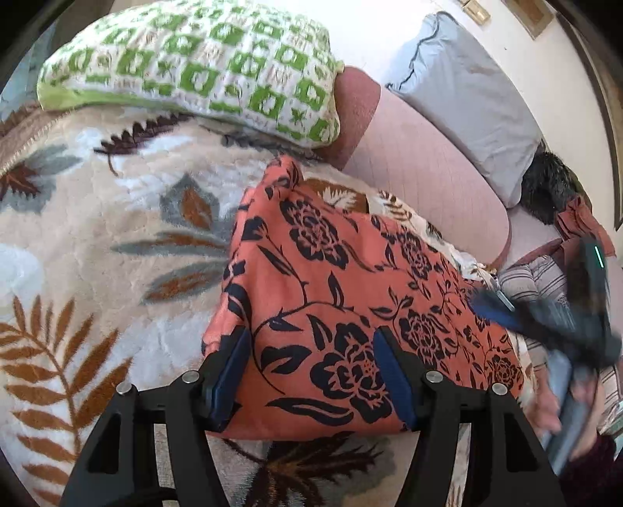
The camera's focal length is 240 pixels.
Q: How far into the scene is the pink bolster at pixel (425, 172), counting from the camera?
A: 18.3in.
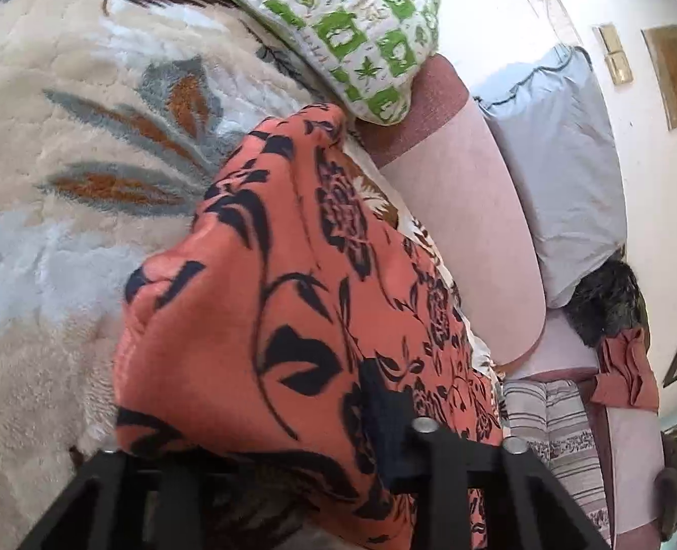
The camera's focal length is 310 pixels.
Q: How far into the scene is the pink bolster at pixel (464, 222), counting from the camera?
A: 19.6in.
